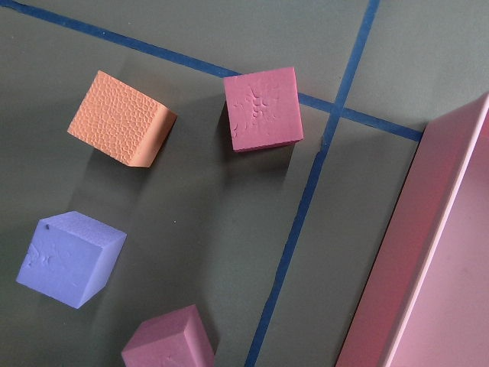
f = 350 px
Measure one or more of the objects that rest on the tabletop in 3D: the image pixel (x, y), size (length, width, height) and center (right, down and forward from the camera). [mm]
1. pink cube: [131, 127]; [62, 57, 64]; [-103, -53, 317] mm
2. purple cube: [71, 256]; [65, 64, 54]; [-154, 66, 328] mm

